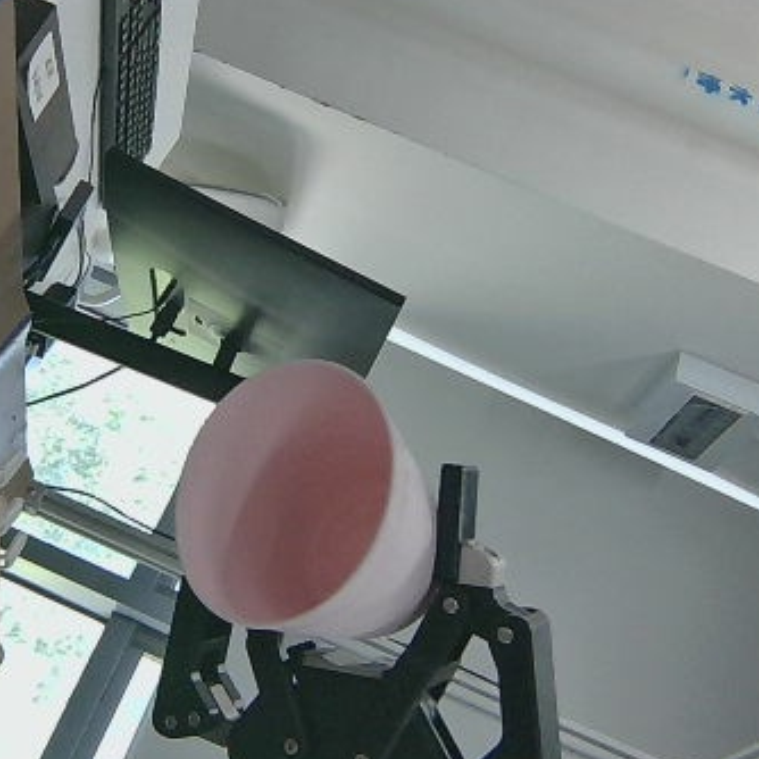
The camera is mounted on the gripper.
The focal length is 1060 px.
the pink cup grip opening	4 in
